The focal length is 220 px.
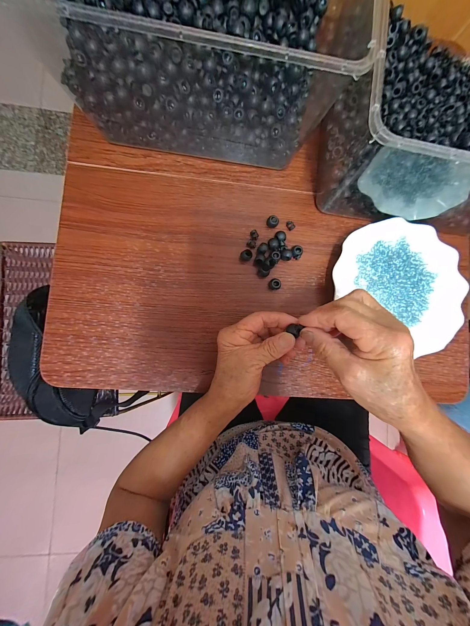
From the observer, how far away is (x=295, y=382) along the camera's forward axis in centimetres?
29.8

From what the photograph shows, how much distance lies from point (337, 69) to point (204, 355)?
29.9cm

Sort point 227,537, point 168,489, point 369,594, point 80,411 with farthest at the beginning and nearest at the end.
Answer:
point 80,411, point 168,489, point 227,537, point 369,594

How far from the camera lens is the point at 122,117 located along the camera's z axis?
252 mm

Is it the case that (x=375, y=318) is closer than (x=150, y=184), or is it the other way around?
(x=375, y=318)

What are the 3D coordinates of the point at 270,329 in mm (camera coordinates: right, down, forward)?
(41, 19, 253)

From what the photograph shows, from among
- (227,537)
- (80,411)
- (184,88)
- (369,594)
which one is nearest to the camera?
(369,594)

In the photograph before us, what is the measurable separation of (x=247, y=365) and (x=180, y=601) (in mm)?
182

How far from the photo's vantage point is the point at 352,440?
0.416 m

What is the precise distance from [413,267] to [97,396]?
23.80 inches

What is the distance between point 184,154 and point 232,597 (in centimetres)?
45.5

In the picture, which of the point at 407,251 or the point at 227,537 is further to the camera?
the point at 407,251

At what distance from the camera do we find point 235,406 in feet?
0.761

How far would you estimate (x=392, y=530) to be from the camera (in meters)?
0.210

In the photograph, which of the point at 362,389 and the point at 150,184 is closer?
the point at 362,389

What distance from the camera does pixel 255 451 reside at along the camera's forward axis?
12.23 inches

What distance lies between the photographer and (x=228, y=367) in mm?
227

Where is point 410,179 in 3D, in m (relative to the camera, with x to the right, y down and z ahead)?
(0.232, -0.176, 0.289)

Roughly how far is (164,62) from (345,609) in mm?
487

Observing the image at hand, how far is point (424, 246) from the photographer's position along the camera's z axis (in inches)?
11.97

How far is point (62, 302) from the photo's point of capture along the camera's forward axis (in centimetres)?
27.3

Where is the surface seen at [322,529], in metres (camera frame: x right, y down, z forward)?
(0.081, 0.200, 0.202)

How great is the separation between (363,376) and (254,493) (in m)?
0.172
